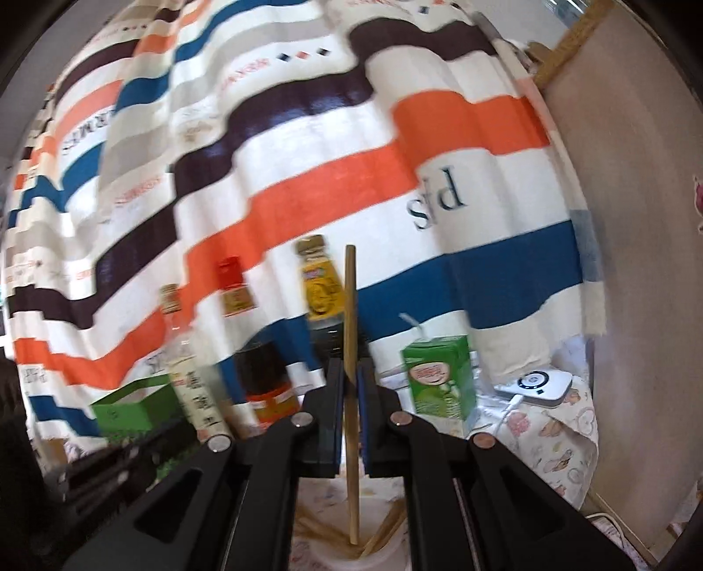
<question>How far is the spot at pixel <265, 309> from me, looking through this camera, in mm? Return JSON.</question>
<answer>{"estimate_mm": 306}</answer>
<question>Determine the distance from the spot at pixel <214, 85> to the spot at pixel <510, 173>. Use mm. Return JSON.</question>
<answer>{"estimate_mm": 404}</answer>
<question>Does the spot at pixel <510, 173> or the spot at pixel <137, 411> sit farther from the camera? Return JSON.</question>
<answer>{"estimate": "spot at pixel <137, 411>"}</answer>
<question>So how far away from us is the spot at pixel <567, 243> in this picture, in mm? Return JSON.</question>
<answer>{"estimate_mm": 193}</answer>
